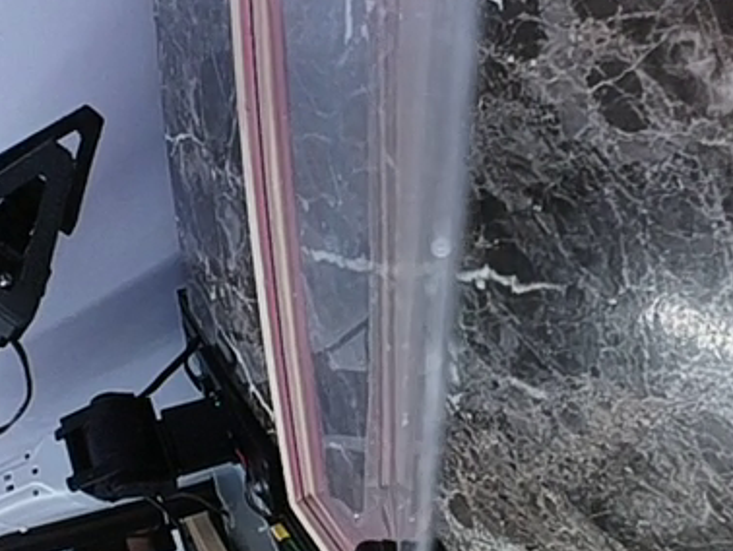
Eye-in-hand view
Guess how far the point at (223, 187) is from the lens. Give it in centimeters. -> 45.8
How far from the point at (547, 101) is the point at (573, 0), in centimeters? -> 2.7
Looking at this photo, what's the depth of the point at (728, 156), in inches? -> 4.5
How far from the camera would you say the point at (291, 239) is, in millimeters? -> 341
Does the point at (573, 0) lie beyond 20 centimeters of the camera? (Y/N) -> N
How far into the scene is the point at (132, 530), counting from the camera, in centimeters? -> 80.6
